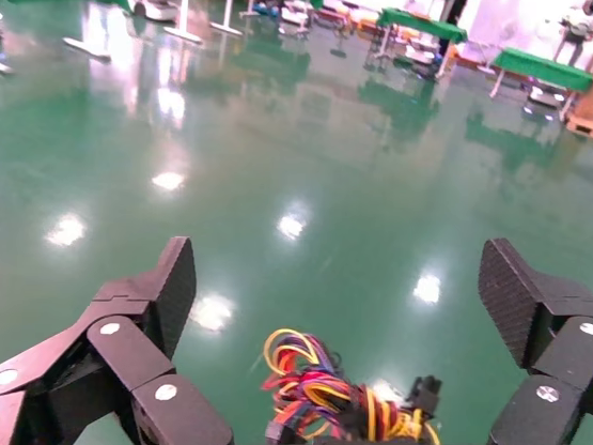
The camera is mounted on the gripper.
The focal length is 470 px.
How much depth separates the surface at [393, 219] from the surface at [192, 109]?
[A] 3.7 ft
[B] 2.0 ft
[B]
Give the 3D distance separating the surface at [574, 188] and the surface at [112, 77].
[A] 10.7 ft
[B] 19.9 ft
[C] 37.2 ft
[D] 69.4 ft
[A]
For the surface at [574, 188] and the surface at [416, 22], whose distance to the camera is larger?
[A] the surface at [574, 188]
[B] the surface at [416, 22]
[B]
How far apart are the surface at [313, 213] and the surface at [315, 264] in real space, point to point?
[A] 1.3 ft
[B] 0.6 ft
[A]
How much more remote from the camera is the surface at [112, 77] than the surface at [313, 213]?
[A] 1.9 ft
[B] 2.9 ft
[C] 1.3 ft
[B]
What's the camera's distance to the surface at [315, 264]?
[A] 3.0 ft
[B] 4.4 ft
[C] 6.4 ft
[C]
